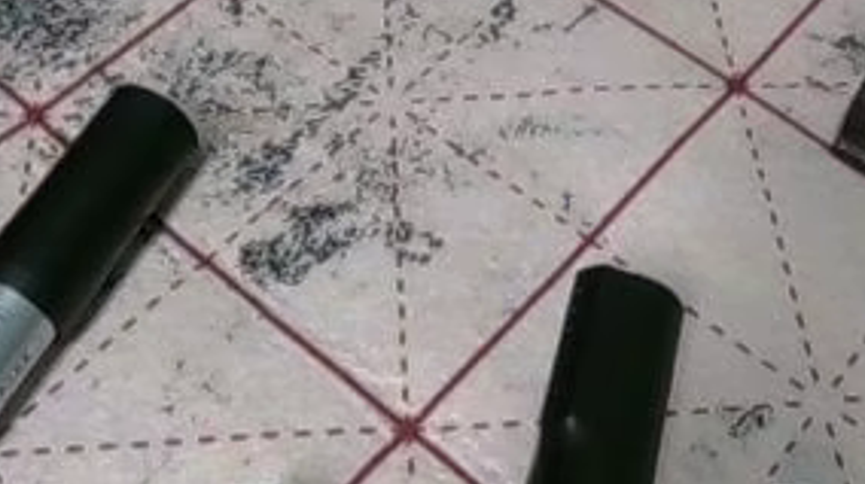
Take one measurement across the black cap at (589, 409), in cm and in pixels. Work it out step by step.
True size: about 1.8 cm
Edge pixels: (548, 400), (661, 425)
Size in the image = sqrt((661 - 548)^2 + (425 - 400)^2) = 116 px
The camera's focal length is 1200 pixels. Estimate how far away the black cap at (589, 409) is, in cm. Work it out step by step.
Distance from the camera = focal length * true size / size in the image = 1200 * 1.8 / 116 = 18.6 cm
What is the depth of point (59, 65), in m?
0.249
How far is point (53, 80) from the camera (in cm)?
24.6
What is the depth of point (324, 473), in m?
0.197
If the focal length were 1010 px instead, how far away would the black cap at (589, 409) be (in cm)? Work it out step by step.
Distance from the camera = focal length * true size / size in the image = 1010 * 1.8 / 116 = 15.7 cm
